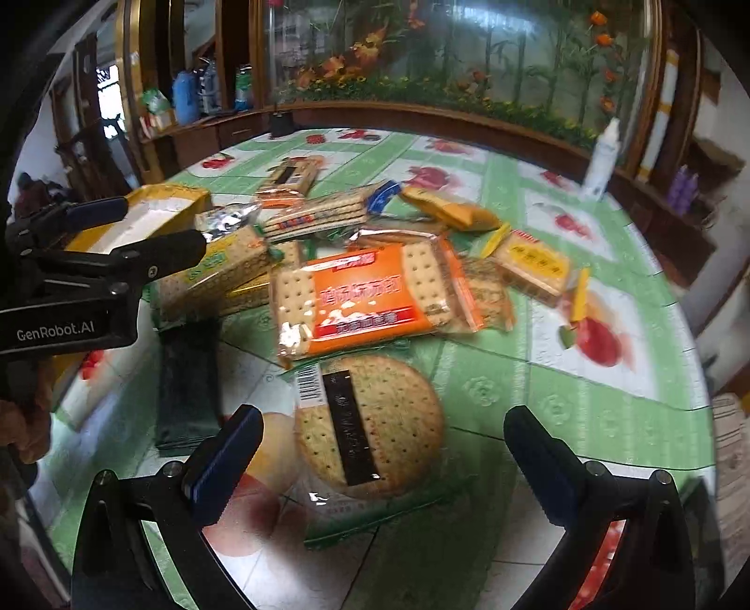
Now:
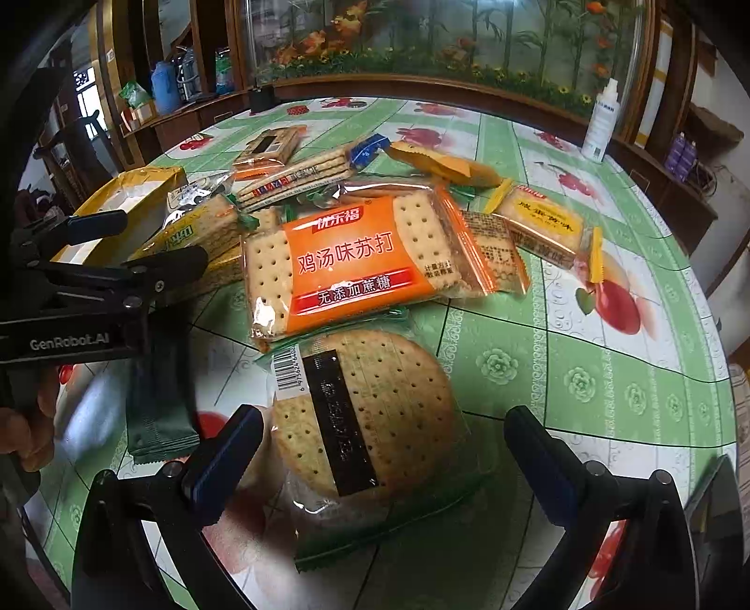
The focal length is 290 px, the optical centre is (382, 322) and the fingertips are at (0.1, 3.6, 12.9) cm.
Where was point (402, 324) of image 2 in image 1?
[404, 352]
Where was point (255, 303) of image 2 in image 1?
[282, 327]
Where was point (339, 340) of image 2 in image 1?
[352, 363]
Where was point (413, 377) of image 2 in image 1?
[411, 396]
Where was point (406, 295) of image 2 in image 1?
[409, 329]
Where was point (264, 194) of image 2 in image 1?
[288, 227]
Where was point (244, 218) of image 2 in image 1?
[272, 250]
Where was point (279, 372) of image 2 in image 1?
[301, 385]
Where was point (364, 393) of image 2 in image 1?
[371, 406]
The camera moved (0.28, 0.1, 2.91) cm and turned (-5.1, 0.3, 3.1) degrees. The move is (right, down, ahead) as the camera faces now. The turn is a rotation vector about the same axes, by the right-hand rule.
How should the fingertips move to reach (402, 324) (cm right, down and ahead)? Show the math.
Match in image 1: (404, 352)
Lens distortion: small
Without the rotation = (404, 352) rotated by (5.1, -0.3, -3.1) degrees = (403, 325)
Parallax in x = 403 - 402 = 1 px, too small to triangulate
Depth by eye ≈ 14.1 cm
Right of the camera = (x - centre x) × depth / focal length = (402 - 382) × 14.1 / 290 = 1.0 cm
Down from the camera = (y - centre y) × depth / focal length = (324 - 322) × 14.1 / 290 = 0.1 cm
From the fingertips = (right, down, depth) - fingertips = (1.0, 0.1, 14.1) - (0.1, 3.6, 12.9) = (0.9, -3.5, 1.2) cm
Between the fingers? no
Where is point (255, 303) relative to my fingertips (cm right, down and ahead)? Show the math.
Match in image 1: (282, 327)
Lens distortion: too large to triangulate
Depth by eye ≈ 13.1 cm
Right of the camera ≈ -6.2 cm
Down from the camera ≈ -1.0 cm
From the fingertips = (right, down, depth) - fingertips = (-6.2, -1.0, 13.1) - (0.1, 3.6, 12.9) = (-6.3, -4.6, 0.2) cm
Between the fingers? no
